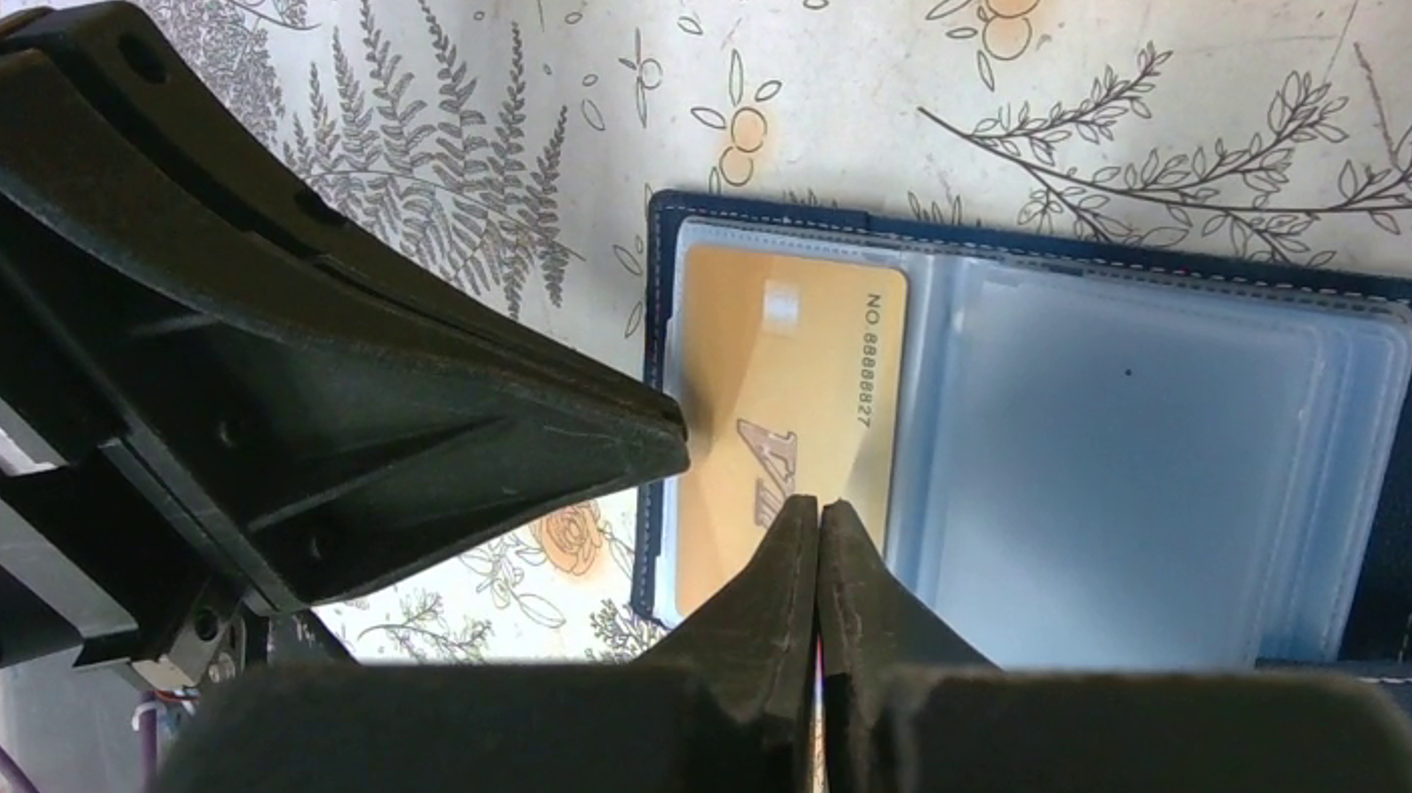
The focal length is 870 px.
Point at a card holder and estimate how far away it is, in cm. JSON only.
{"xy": [1340, 320], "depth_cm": 11.1}
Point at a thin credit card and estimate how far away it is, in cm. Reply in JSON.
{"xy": [790, 336], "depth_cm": 17.1}
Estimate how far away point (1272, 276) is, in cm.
13.1
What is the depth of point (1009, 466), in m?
0.145
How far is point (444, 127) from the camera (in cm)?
24.1
